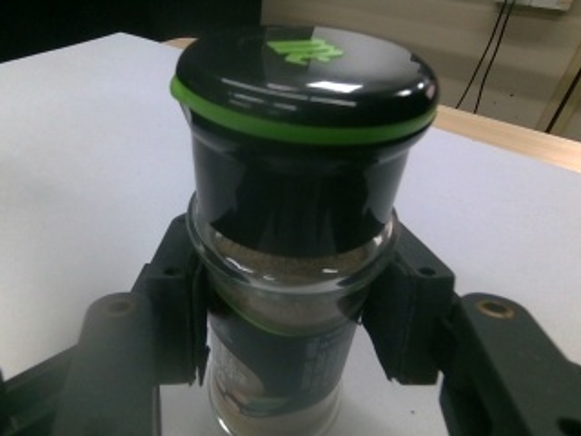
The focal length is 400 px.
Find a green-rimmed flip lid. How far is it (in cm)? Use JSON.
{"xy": [307, 86], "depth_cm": 4.5}
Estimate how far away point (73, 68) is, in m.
0.373
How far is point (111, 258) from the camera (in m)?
0.177
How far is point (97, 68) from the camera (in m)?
0.374
